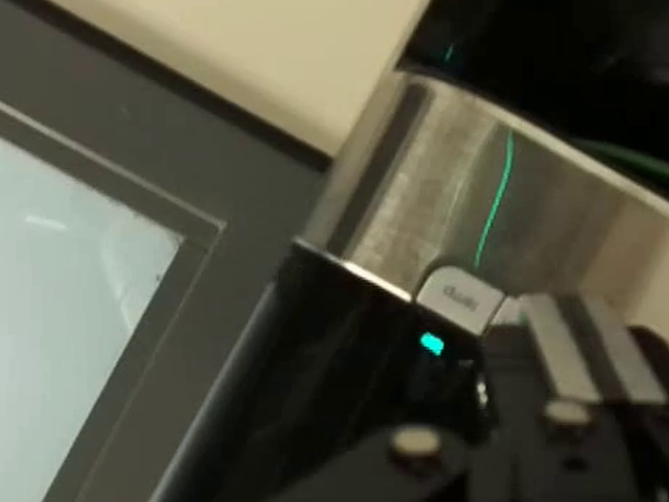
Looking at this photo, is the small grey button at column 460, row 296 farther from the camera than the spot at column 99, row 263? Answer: no
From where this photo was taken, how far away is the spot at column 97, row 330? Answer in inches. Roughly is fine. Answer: Depth: 26 inches.
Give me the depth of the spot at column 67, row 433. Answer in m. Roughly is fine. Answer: About 0.66 metres from the camera.
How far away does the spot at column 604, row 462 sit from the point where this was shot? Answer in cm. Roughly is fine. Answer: 12 centimetres from the camera.
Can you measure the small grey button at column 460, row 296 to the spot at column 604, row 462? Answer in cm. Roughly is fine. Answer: Looks like 11 centimetres.
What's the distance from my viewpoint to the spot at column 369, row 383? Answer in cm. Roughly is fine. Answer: 23 centimetres or so.
